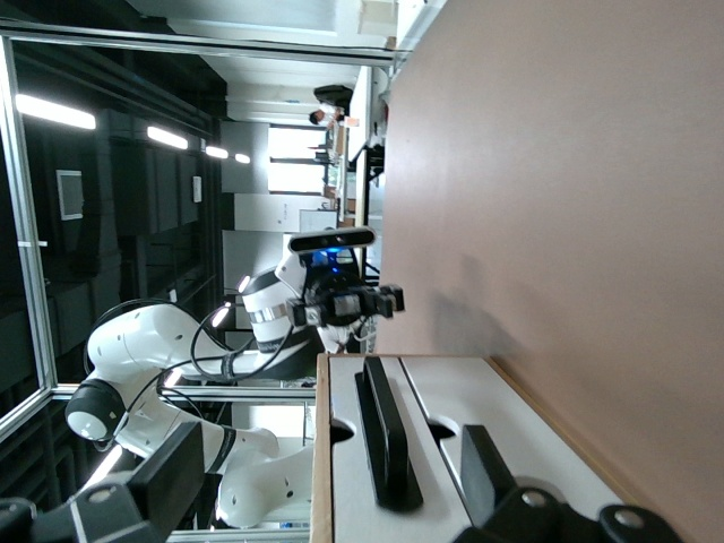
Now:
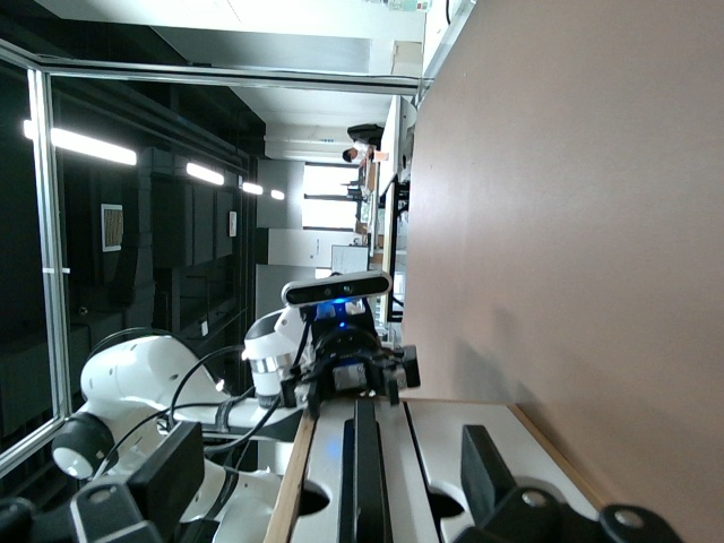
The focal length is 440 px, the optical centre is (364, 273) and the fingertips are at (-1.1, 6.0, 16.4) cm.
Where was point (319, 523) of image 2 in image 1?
[351, 447]
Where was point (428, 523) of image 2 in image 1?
[431, 443]
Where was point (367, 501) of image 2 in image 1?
[391, 426]
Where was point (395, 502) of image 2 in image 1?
[404, 429]
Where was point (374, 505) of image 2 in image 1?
[398, 425]
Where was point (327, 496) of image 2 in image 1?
[351, 428]
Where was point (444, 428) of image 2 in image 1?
[433, 375]
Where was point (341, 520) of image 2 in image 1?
[368, 444]
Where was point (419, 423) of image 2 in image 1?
[413, 373]
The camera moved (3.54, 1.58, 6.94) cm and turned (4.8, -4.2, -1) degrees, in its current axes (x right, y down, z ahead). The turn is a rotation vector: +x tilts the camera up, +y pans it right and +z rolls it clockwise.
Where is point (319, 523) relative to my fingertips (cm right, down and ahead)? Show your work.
In image 1: (351, 447)
Lens distortion: small
Corrected for the turn = (351, 447) rotated by (-4.8, 4.2, 1) degrees = (380, 491)
Disparity in x = 380 - 319 = 61 px
Pixels from centre = 380 - 364 = 16 px
Depth = (focal length * move right - pixels from centre * move ahead) / disparity = (440 * 3.54 - 16 * 6.94) / 61 = (1557.6 - 111.04) / 61 = 1446.56 / 61 = 23.7 cm
Right of the camera ~ -2.5 cm
Down from the camera ~ 13.6 cm
Offset = (right, down, depth) - fingertips = (-2.5, 13.6, 23.7) - (-1.1, 6.0, 16.4) = (-1.4, 7.6, 7.3) cm
Would the fingertips close on that exact spot? no
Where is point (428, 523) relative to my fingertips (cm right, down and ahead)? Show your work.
In image 1: (431, 443)
Lens distortion: small
Corrected for the turn = (431, 443) rotated by (-4.8, 4.2, 1) degrees = (464, 491)
Disparity in x = 464 - 428 = 36 px
Pixels from centre = 464 - 364 = 100 px
Depth = (focal length * move right - pixels from centre * move ahead) / disparity = (440 * 3.54 - 100 * 6.94) / 36 = (1557.6 - 694) / 36 = 863.6 / 36 = 24.0 cm
Right of the camera ~ 3.5 cm
Down from the camera ~ 13.8 cm
Offset = (right, down, depth) - fingertips = (3.5, 13.8, 24.0) - (-1.1, 6.0, 16.4) = (4.6, 7.8, 7.6) cm
Would the fingertips close on that exact spot? no
